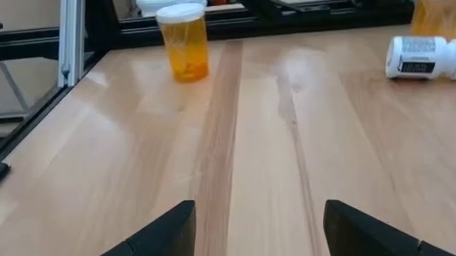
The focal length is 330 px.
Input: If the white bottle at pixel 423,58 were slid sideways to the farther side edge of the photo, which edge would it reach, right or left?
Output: left
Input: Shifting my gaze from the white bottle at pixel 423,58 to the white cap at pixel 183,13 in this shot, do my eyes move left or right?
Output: left
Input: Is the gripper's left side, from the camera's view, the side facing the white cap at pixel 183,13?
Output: yes
